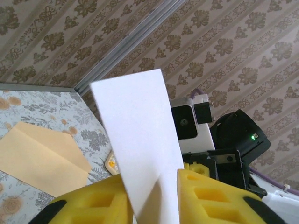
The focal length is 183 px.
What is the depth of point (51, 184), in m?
0.401
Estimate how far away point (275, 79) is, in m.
0.655
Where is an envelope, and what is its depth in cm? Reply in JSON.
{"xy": [39, 159], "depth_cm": 41.8}
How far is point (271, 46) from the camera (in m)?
0.650
